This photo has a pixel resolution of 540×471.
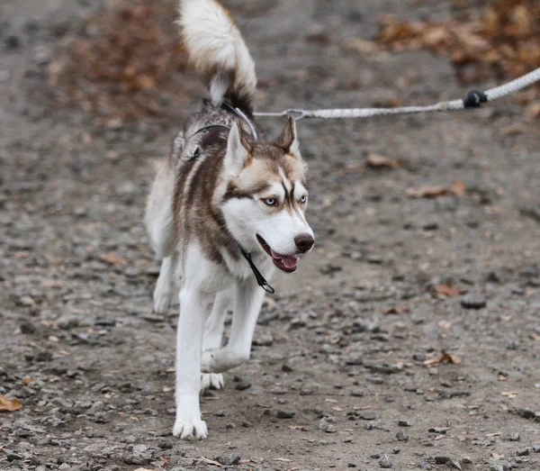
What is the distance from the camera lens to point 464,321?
519 inches

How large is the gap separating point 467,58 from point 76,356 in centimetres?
1518

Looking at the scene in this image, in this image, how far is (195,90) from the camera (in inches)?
990

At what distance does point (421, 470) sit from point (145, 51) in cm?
1887

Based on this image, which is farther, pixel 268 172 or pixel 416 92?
pixel 416 92

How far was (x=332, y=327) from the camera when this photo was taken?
13.1 metres

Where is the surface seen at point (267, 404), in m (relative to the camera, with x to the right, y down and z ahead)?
(-0.01, 0.97, 10.49)

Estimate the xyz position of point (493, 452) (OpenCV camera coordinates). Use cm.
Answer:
(110, 107, 902)

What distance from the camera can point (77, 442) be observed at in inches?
353

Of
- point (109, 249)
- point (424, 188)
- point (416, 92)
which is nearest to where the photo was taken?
point (109, 249)

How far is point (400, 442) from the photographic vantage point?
931 cm

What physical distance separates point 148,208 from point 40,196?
20.4ft

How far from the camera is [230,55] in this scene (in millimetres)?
11586

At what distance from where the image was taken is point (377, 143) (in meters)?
21.7

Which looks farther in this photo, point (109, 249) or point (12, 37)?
point (12, 37)

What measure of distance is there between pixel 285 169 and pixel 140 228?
8.16 metres

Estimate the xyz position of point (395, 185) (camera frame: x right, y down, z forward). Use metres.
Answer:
(1.31, -0.52, 19.20)

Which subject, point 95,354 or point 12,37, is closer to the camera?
point 95,354

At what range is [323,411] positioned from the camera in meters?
10.3

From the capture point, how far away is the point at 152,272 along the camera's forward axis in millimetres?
14953

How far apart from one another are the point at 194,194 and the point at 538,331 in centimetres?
363

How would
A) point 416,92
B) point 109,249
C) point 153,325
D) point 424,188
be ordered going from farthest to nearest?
point 416,92
point 424,188
point 109,249
point 153,325

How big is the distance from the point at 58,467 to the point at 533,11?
19760 mm
